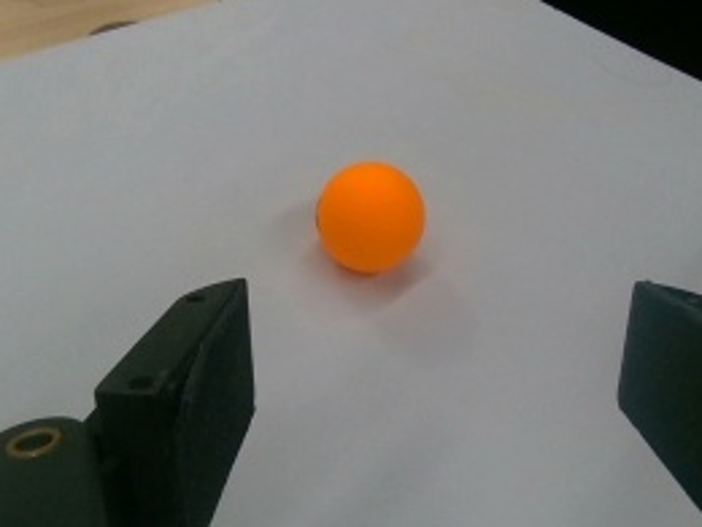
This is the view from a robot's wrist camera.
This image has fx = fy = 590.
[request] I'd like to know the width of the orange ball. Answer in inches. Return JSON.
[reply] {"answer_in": 1.5}
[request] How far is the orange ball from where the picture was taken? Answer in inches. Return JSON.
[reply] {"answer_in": 8.0}
